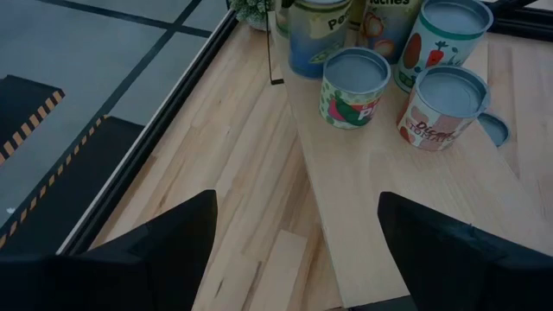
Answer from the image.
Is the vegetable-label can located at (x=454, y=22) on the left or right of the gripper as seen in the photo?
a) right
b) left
a)
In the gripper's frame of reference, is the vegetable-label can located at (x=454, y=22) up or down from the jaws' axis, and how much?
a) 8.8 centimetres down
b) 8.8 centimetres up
b)
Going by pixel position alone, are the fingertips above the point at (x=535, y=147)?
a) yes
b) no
b)
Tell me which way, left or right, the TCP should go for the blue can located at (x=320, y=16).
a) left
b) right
b)
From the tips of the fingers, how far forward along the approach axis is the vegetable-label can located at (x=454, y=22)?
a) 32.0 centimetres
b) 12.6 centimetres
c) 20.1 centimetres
c)
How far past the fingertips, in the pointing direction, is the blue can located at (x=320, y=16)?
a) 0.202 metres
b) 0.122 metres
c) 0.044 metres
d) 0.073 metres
a)
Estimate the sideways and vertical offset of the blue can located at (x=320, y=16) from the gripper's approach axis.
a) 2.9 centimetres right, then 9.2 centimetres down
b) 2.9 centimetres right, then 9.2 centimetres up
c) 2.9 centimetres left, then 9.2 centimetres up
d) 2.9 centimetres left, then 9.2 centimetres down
b)
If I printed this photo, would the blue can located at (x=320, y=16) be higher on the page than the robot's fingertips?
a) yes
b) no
a)
